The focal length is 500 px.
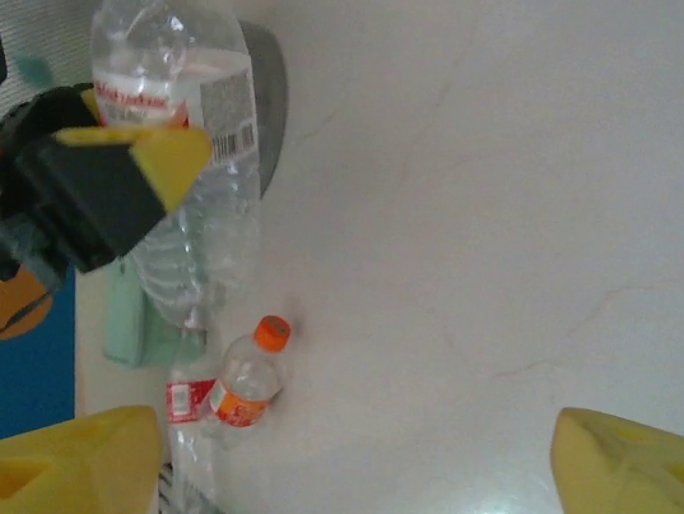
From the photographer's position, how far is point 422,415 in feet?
1.10

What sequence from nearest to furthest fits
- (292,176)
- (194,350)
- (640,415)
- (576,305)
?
1. (640,415)
2. (576,305)
3. (292,176)
4. (194,350)

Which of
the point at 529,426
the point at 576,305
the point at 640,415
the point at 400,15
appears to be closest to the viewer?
the point at 640,415

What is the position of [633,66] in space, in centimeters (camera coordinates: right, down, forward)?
(13.5, -8.8, 22.6)

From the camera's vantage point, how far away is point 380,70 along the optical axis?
0.38 metres

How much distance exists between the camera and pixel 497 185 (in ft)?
0.95

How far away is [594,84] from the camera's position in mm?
241

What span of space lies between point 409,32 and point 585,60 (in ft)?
0.47

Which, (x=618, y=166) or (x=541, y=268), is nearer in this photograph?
(x=618, y=166)

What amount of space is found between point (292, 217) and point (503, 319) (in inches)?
10.01

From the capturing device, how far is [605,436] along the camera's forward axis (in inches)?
3.05

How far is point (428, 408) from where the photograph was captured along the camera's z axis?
33.1 centimetres

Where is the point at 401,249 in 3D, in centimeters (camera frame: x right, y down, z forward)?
(4.2, -0.5, 35.5)

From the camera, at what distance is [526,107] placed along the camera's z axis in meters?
0.27

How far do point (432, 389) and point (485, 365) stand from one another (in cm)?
4.9

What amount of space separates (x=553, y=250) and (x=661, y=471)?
205mm

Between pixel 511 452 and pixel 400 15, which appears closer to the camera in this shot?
pixel 511 452

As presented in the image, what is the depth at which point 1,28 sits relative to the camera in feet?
1.23

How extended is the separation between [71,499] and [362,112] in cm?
36.2

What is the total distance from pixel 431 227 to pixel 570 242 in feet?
0.32

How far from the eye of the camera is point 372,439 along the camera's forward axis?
378 mm

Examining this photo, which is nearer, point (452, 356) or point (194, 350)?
point (452, 356)

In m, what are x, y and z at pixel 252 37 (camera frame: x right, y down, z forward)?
(-0.092, -0.226, 0.514)
